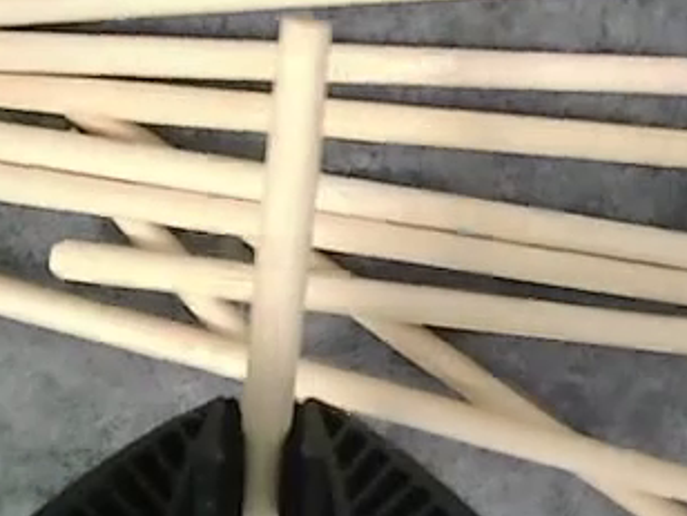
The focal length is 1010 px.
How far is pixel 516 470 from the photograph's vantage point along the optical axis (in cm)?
17.9

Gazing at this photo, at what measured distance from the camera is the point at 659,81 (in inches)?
6.39

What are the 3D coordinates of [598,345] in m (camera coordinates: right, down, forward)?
(0.042, 0.014, 0.167)

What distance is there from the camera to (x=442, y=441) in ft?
0.58

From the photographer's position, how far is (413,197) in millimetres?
164

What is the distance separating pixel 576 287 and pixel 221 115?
0.07 metres

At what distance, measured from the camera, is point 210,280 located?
164 millimetres

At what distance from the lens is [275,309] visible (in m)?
0.12

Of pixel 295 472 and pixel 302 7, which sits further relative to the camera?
pixel 302 7

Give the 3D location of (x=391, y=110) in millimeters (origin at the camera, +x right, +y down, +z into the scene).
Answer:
(7, -23, 159)

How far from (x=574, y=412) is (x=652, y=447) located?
1.6 centimetres

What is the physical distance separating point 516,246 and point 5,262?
0.08m

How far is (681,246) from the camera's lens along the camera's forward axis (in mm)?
171

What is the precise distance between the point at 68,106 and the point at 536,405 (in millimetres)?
92

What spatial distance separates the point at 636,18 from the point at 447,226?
0.04 metres

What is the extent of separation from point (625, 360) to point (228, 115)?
7.9 cm

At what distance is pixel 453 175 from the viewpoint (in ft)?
0.55

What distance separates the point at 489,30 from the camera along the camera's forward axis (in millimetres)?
163

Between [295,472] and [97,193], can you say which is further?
[97,193]

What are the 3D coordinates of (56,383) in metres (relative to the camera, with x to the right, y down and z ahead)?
(-0.048, 0.021, 0.169)
